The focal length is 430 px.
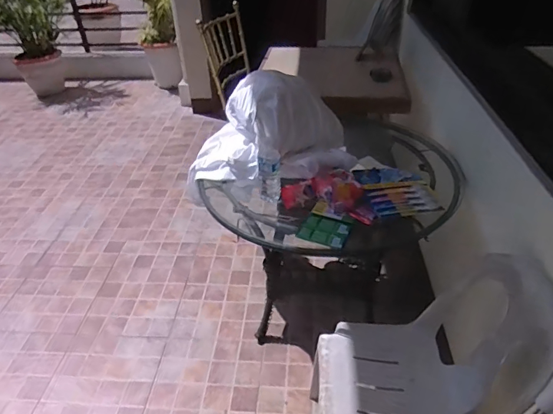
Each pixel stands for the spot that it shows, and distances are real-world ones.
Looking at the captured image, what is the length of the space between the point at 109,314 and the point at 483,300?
1517 mm

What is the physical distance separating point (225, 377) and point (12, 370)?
2.815 feet

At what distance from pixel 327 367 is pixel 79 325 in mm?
1218

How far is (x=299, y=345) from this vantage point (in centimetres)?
176.3

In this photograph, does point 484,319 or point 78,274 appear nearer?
point 484,319

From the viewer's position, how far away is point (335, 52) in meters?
2.463

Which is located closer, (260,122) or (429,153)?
(260,122)

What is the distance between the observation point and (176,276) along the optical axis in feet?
6.894

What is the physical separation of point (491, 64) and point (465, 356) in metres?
1.043

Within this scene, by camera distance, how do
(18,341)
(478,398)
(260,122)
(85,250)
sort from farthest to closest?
(85,250) → (18,341) → (260,122) → (478,398)

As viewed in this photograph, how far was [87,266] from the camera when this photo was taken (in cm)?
220.2

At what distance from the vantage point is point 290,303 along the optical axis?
1980 millimetres

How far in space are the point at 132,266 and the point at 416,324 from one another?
1470mm

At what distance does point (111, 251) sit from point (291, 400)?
1.274 m

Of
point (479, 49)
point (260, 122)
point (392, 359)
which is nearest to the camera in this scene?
point (392, 359)

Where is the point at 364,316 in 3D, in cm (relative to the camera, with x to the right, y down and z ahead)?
(33.7, 41.6, 163.2)

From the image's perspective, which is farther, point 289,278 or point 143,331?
point 143,331

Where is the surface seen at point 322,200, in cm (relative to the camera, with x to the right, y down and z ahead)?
(13.9, -2.1, 129.9)

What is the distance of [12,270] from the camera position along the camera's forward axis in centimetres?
217.6

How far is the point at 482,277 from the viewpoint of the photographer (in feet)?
3.593

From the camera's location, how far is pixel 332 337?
126.7 cm

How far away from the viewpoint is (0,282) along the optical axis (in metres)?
2.122

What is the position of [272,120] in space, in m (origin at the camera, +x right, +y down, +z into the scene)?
(-0.011, -0.271, 1.338)
